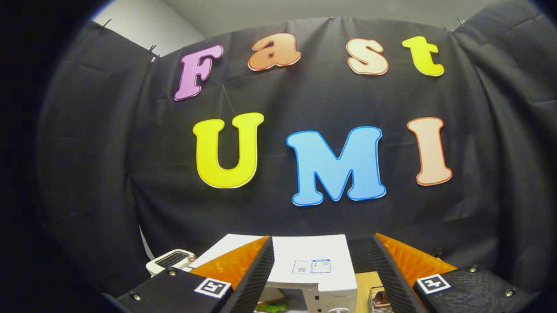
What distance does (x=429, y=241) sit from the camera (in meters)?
0.501

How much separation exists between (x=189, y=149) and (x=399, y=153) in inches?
31.84

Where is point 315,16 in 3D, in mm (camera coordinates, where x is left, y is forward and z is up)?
(-137, 723, 829)

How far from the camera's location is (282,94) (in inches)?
26.78

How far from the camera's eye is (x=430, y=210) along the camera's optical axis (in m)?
0.523

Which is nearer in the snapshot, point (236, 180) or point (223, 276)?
point (223, 276)

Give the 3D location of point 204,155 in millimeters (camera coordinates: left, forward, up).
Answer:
(288, 693, 7)

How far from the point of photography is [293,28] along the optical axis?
27.18 inches

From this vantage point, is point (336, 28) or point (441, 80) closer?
point (441, 80)

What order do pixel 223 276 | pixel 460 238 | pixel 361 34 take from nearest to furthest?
pixel 223 276, pixel 460 238, pixel 361 34

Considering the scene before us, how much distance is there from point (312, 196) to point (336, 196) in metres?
0.086

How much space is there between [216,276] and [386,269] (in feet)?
0.343

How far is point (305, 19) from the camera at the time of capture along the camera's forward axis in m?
0.691

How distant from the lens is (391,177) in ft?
1.948

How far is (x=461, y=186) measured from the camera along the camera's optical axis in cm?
48.0

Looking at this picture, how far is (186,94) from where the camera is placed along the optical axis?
2.400ft

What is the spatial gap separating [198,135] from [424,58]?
1030 mm

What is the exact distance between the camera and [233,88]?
70.3 cm

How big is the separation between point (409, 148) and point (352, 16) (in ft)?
2.612

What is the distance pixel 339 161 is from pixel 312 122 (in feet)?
0.611

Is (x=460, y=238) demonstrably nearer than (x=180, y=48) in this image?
Yes

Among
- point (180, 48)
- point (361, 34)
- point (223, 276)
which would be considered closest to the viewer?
point (223, 276)

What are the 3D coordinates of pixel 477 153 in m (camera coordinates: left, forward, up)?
(-0.775, 0.443, 0.016)
